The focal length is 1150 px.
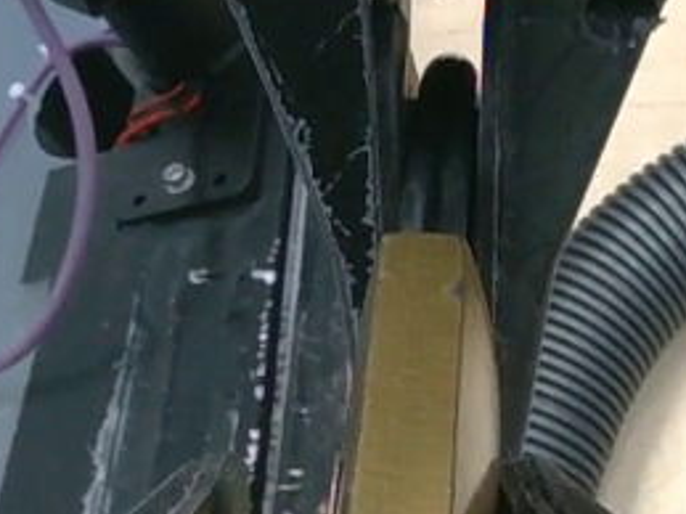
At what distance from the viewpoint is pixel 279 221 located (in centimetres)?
47.8

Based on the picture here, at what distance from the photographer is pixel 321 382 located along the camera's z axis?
0.428 metres

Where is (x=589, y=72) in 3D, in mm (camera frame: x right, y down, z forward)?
(27, -20, 125)

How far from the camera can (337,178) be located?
0.460 ft

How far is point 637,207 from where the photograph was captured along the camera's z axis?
0.354m

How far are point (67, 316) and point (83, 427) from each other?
59 millimetres

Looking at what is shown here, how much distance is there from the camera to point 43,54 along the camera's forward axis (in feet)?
2.029

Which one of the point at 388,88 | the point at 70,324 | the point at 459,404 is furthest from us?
the point at 70,324

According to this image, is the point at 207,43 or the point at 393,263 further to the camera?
the point at 207,43

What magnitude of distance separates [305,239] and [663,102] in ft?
0.497

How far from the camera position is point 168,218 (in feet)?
1.650

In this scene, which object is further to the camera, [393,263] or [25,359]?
[25,359]

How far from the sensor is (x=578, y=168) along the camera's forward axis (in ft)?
0.445

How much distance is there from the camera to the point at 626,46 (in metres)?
0.123

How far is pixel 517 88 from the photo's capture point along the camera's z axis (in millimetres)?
128

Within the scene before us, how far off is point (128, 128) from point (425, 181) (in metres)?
0.415

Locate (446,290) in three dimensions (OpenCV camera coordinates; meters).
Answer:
(0.011, 0.003, 0.116)

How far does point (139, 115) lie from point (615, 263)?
0.269m

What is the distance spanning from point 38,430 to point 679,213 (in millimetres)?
266

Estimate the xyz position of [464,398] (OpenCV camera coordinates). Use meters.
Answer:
(0.012, 0.013, 0.110)

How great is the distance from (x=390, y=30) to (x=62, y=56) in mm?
363

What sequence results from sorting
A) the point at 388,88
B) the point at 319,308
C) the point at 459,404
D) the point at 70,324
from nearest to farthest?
the point at 459,404 < the point at 388,88 < the point at 319,308 < the point at 70,324

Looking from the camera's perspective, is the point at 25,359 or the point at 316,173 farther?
the point at 25,359
